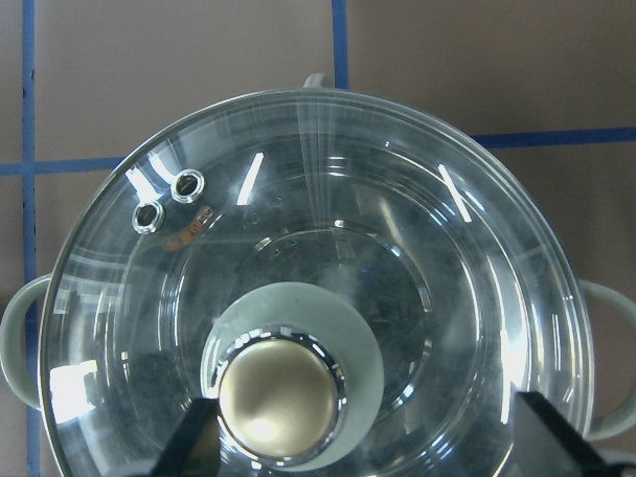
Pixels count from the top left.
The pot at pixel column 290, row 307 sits 0.041 m from the gripper's fingertips.
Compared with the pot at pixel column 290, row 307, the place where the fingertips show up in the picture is lower.
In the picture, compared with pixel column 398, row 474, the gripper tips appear higher.
